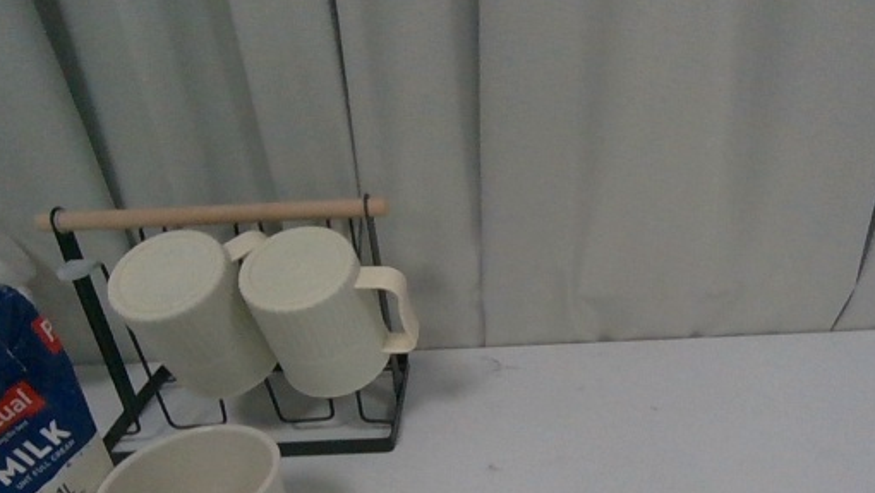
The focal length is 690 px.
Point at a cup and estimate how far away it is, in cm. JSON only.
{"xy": [307, 289], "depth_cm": 42.8}
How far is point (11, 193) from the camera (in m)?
0.533
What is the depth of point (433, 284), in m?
0.602
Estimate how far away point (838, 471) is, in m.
0.501
